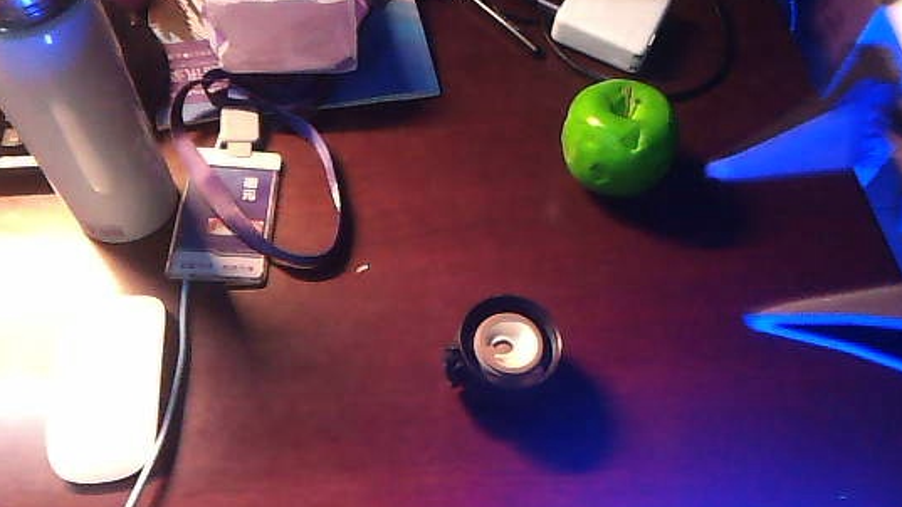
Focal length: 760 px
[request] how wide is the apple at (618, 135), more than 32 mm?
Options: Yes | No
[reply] Yes
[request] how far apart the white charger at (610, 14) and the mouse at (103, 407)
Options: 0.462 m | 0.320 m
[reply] 0.462 m
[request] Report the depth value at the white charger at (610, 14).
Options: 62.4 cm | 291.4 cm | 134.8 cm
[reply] 62.4 cm
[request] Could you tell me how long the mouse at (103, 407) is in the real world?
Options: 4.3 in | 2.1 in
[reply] 4.3 in
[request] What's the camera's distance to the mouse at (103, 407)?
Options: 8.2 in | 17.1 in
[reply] 17.1 in
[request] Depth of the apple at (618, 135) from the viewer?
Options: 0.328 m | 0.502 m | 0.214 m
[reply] 0.502 m
